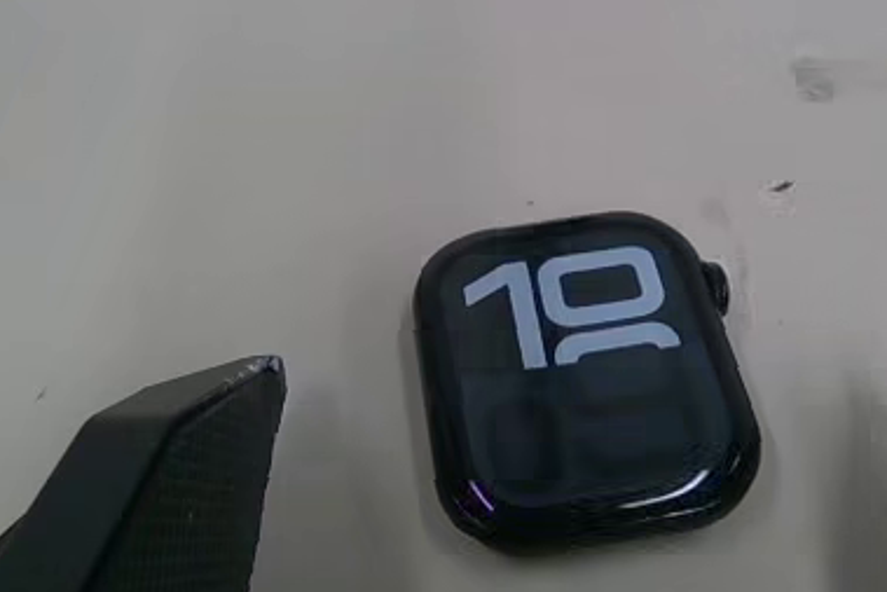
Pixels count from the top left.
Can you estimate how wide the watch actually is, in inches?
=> It measures about 1.4 inches.
